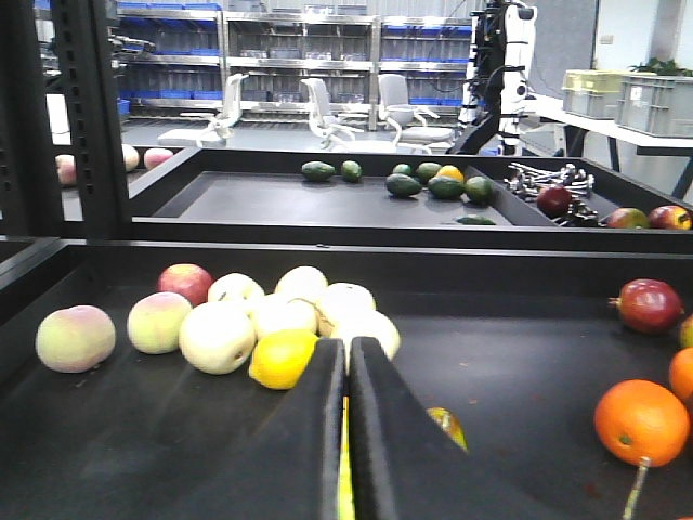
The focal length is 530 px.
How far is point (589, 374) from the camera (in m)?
0.661
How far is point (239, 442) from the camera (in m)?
0.531
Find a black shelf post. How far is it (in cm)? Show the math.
Location: (88, 108)
Edge pixels: (70, 121), (118, 115)
Apparent size = sqrt((118 - 70)**2 + (121 - 115)**2) = 48 px
True size ~ 7.9 cm
Depth = focal length * true size / apparent size = 530 * 7.9 / 48 = 87.2 cm
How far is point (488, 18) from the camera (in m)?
2.361
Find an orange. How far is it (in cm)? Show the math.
Location: (641, 420)
Edge pixels: (623, 460), (660, 385)
Apparent size = sqrt((660 - 623)**2 + (460 - 385)**2) = 84 px
True size ~ 8.1 cm
Depth = focal length * true size / apparent size = 530 * 8.1 / 84 = 51.1 cm
